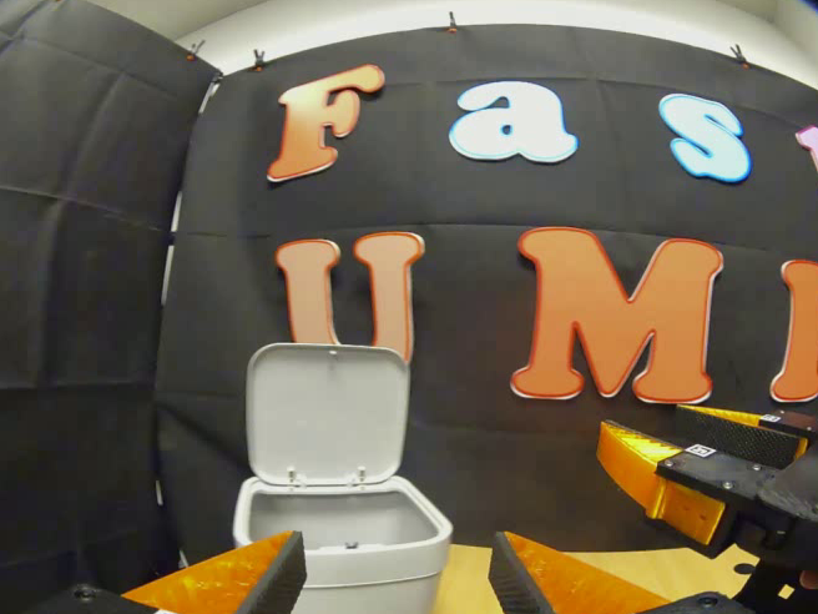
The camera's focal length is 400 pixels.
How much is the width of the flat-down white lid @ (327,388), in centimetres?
roughly 21.3 centimetres
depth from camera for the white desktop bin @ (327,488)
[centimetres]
Its depth is about 51.5 centimetres.
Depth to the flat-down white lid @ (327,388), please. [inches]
Its depth is about 19.8 inches.
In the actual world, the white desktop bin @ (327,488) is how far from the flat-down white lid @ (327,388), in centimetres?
Looks like 16.1 centimetres.
